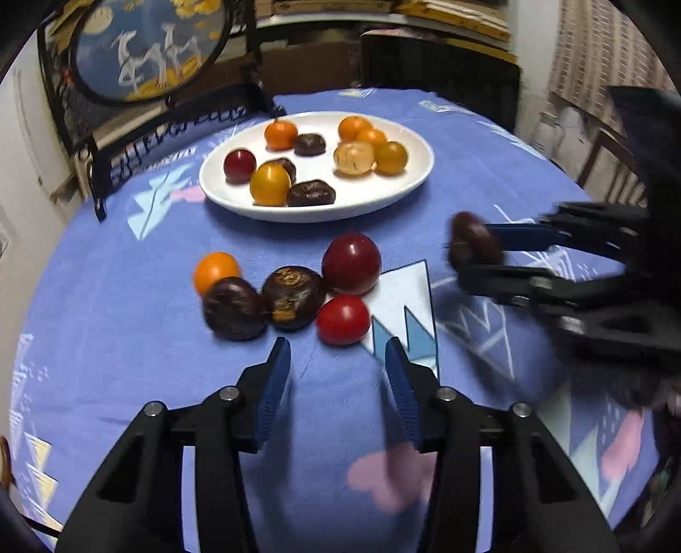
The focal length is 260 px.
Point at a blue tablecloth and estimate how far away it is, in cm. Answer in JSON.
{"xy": [128, 298], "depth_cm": 18.1}
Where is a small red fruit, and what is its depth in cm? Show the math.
Pixel: (343, 320)
Endpoints: (316, 327), (369, 314)
Apparent span = √((369 - 316)² + (327 - 314)²) = 55 px
Real span ≈ 3.1 cm
Distance from the camera = focal length × real span / apparent span = 260 × 3.1 / 55 = 14.7 cm
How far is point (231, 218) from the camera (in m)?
0.234
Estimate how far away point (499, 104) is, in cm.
112.5
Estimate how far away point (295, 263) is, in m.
0.197
